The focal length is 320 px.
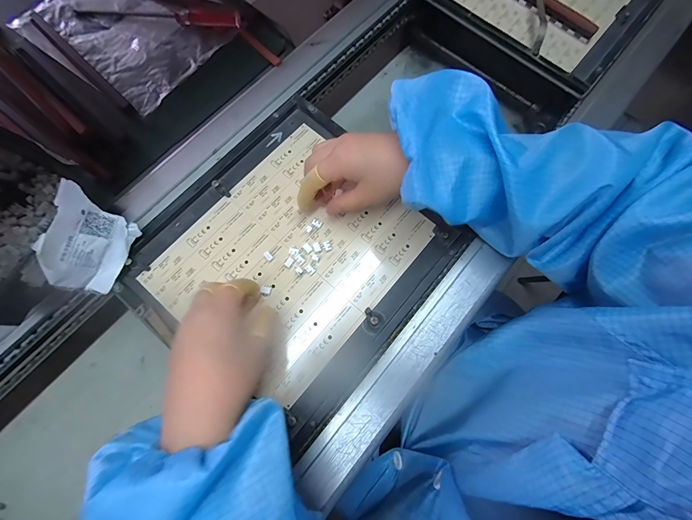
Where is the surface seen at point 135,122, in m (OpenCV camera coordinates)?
(-0.252, -0.164, 0.384)

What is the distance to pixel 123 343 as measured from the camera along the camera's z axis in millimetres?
421

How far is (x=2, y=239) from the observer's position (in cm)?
33.0

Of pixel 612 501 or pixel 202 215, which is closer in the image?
pixel 612 501

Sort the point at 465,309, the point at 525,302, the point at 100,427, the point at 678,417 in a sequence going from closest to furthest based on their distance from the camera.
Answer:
the point at 678,417 < the point at 465,309 < the point at 100,427 < the point at 525,302

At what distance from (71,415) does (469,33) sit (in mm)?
727

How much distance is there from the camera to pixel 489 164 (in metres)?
0.28

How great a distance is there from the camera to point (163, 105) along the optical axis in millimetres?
394

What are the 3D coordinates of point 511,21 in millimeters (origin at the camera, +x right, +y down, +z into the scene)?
(229, -330, 444)

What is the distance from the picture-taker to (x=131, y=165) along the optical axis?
367mm

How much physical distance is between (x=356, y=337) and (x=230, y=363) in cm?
13.6

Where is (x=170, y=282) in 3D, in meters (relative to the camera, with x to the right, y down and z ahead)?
(-0.187, 0.024, 0.341)

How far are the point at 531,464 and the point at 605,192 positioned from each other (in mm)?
212

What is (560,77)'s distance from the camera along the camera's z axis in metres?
0.42

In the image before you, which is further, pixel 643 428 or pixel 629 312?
pixel 629 312

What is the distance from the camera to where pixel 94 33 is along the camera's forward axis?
1.384 ft

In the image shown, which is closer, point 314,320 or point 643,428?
point 643,428

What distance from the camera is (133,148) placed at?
1.225ft

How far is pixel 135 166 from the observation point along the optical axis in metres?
0.37

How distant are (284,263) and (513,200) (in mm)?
227

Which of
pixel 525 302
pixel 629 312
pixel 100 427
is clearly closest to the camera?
pixel 629 312

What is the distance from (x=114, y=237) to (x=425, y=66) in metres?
0.54

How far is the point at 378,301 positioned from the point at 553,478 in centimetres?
19.4
